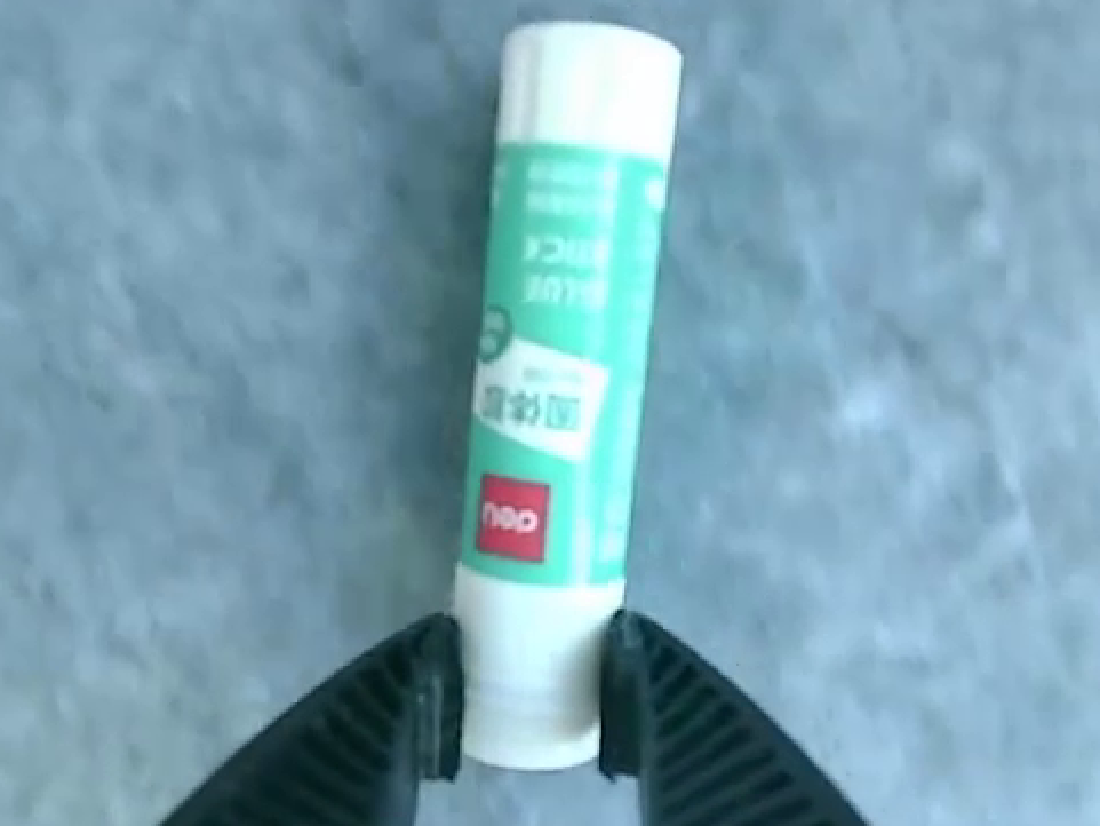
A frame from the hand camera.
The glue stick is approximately 2 centimeters in width.
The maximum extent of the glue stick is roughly 8 centimeters.
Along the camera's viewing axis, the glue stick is 10 centimeters out.
